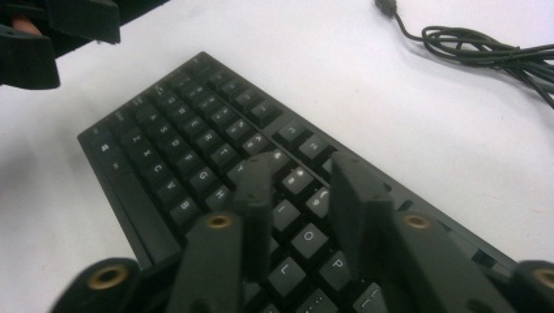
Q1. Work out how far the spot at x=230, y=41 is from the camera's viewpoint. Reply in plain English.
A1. The camera is separated from the spot at x=230, y=41 by 29.2 centimetres.

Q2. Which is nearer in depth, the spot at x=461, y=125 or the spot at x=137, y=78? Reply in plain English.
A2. Between the spot at x=461, y=125 and the spot at x=137, y=78, the one closer to the camera is the spot at x=461, y=125.

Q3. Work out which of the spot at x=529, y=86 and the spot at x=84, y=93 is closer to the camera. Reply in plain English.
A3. Comparing the spot at x=529, y=86 with the spot at x=84, y=93, the nearer to the camera is the spot at x=529, y=86.

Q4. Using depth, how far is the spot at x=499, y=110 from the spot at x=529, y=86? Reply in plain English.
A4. The distance separating the spot at x=499, y=110 and the spot at x=529, y=86 is roughly 3.1 centimetres.

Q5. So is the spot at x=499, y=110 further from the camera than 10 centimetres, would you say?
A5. Yes.

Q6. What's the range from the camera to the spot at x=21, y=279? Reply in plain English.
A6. The spot at x=21, y=279 has a depth from the camera of 17.6 centimetres.

